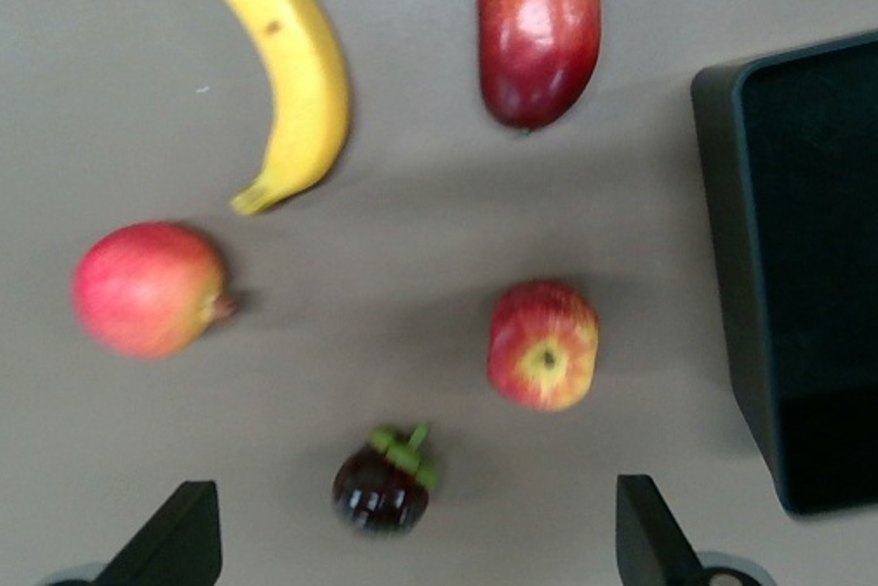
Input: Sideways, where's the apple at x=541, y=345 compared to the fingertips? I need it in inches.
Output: Best guess: 2.1in right.
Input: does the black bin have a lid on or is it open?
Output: open, no lid
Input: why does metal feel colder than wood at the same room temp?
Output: Metal conducts heat away from your skin faster than wood does.
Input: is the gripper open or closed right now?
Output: The gripper is open, with its two fingers spread well apart.
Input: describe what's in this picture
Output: Several fruits or fake fruits, including a yellow banana and some reddish ones, are spread out on a grey surface beside a black bin, with two dark gripper fingers at the bottom edge.
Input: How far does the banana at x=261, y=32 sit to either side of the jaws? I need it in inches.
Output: 3.8in left.
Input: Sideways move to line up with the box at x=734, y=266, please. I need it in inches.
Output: Close to 6.0in right.
